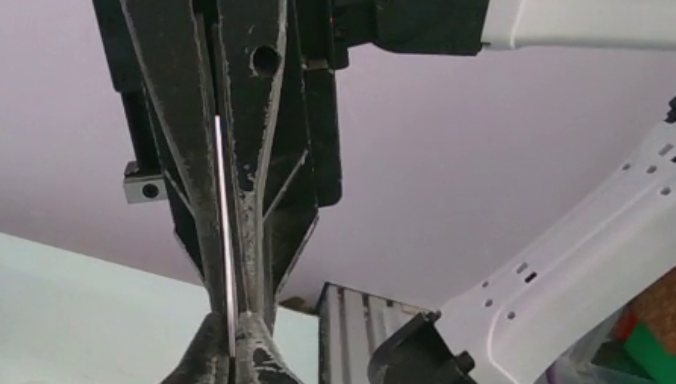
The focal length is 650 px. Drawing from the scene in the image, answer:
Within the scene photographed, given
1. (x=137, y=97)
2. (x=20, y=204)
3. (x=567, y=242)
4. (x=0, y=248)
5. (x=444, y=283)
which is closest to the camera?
(x=137, y=97)

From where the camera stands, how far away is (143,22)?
18.1 centimetres

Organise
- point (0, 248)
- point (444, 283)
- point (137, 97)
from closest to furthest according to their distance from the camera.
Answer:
1. point (137, 97)
2. point (0, 248)
3. point (444, 283)

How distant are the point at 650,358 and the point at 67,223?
686 mm

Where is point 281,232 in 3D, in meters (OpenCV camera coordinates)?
(-0.019, 0.013, 0.212)

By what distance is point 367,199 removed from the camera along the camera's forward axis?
2.402 ft

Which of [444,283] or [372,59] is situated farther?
[444,283]

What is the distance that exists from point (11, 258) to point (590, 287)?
521 millimetres

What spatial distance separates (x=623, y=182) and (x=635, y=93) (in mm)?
314

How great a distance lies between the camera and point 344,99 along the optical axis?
68.6 centimetres

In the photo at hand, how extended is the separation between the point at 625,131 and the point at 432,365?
405mm

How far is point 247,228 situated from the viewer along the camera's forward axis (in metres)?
0.171

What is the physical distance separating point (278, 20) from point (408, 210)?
1.859ft

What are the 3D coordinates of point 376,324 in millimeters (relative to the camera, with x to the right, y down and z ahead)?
(41, 146, 723)

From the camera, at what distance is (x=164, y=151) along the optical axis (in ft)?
0.686

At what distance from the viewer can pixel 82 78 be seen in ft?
2.158

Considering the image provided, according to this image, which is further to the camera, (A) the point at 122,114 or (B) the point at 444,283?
(B) the point at 444,283

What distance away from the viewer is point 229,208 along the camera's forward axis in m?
0.171

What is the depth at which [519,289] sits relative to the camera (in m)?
0.420

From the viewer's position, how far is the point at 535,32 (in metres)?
0.317

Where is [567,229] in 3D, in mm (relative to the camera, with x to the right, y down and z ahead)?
(139, 25, 426)

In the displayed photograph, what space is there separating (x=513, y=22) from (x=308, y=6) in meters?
0.126

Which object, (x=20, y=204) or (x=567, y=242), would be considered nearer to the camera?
(x=567, y=242)
